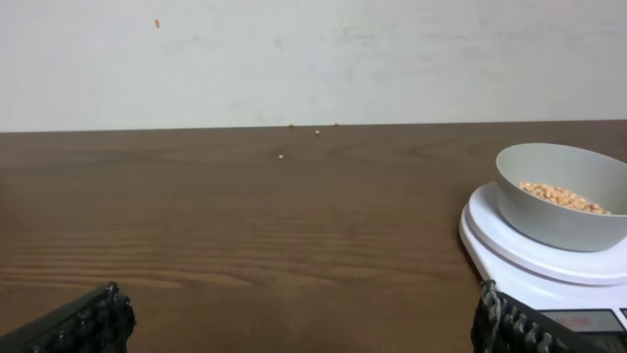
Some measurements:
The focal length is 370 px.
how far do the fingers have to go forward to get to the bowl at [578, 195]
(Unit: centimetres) 23.4 centimetres more.
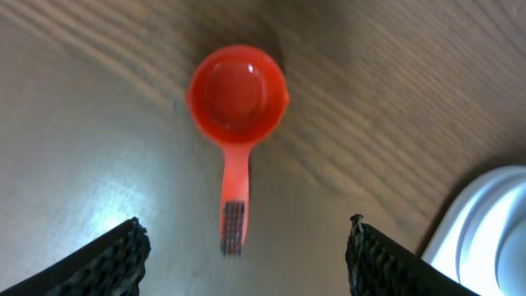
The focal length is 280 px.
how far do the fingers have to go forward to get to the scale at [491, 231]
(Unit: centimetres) 10.4 centimetres more.
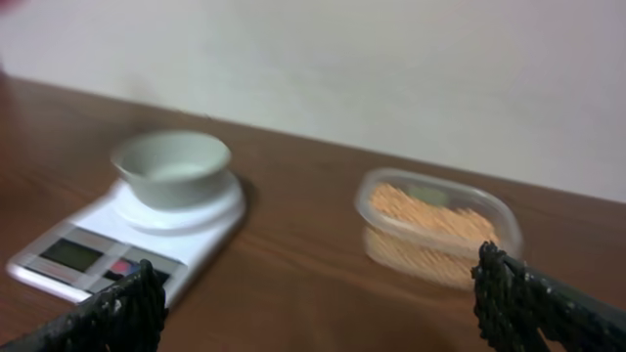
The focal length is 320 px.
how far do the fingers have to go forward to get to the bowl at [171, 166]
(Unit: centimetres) 29.9 centimetres more.
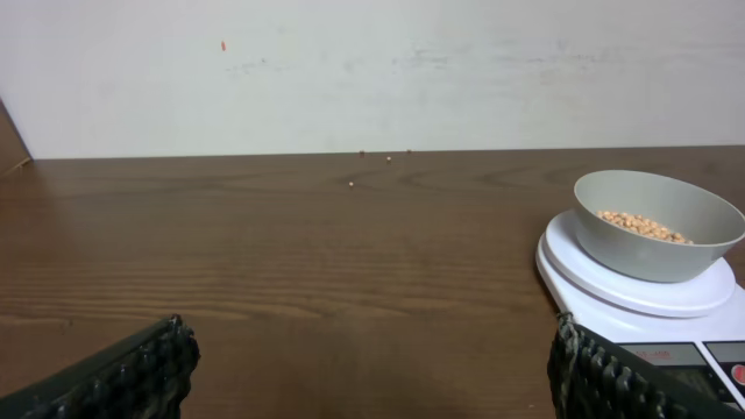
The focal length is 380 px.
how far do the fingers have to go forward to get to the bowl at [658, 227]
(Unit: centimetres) 22.7 centimetres more.
